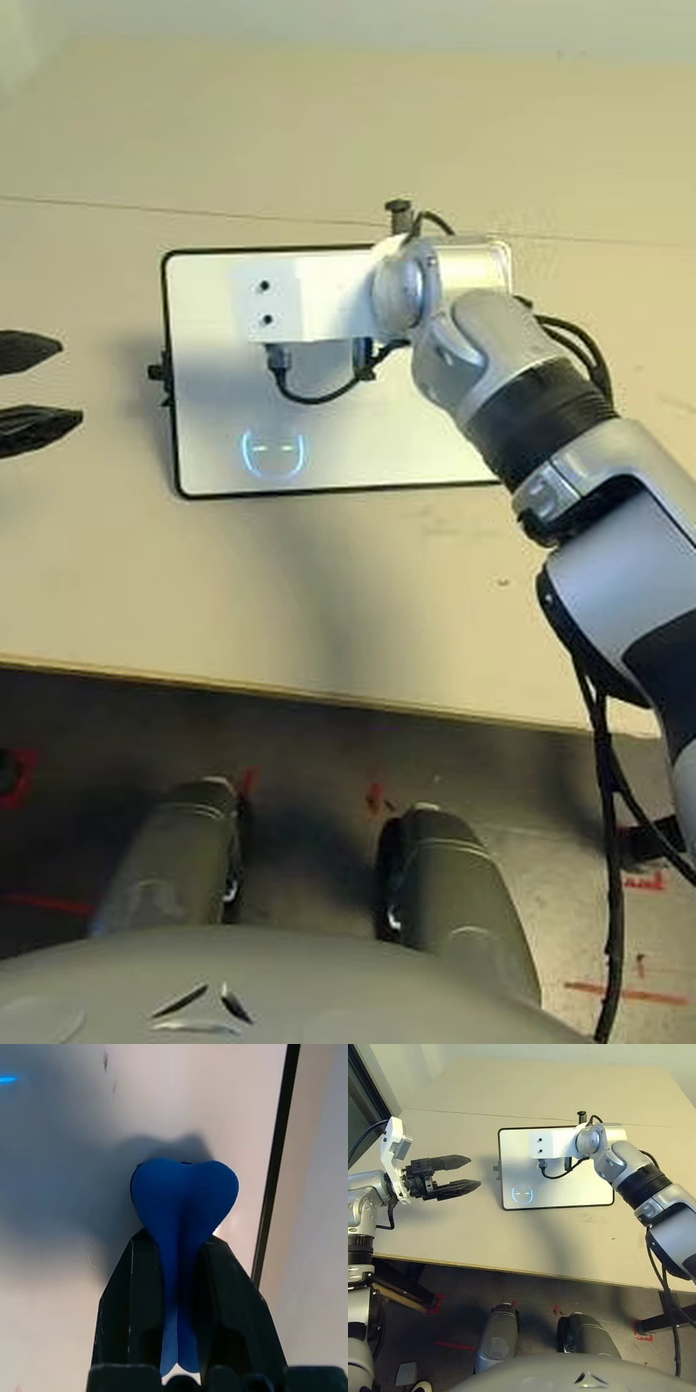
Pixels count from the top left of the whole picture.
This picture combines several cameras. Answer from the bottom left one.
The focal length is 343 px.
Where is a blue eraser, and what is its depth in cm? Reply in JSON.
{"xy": [186, 1195], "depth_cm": 11.1}
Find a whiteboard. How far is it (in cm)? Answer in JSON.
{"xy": [5, 1227], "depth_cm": 10.9}
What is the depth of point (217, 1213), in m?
0.109
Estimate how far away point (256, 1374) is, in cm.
6.2
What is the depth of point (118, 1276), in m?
0.093
